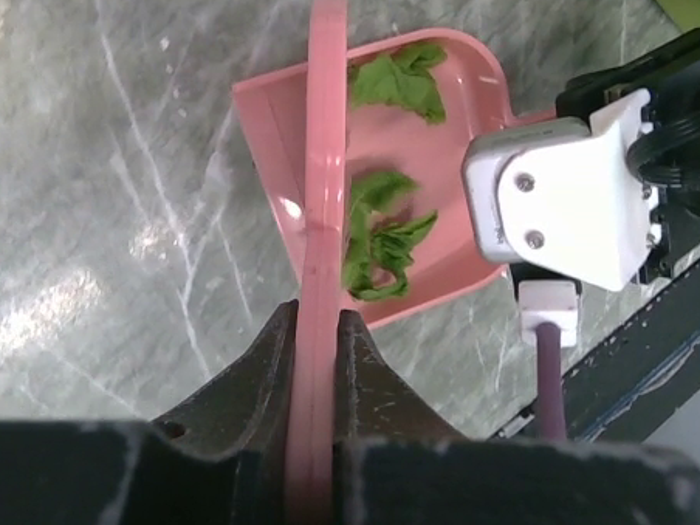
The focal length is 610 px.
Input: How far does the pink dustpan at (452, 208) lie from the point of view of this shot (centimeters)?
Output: about 34.4 centimetres
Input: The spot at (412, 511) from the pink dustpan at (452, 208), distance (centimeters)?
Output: about 31.9 centimetres
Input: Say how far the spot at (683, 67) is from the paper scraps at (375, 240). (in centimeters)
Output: about 16.0 centimetres
